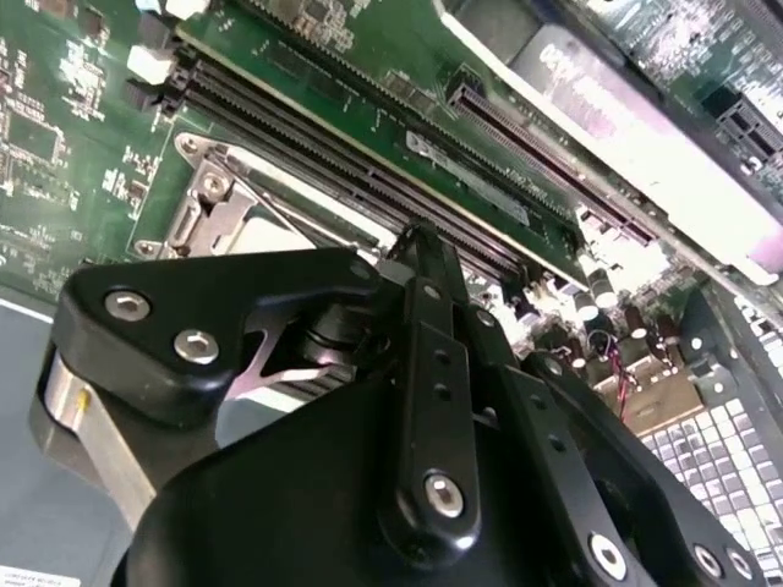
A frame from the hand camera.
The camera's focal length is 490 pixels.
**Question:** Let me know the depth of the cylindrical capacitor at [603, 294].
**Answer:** 18.9 cm

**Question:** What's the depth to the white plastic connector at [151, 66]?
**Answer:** 12.5 cm

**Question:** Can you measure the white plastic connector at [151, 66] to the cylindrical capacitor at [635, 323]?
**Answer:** 19.4 cm

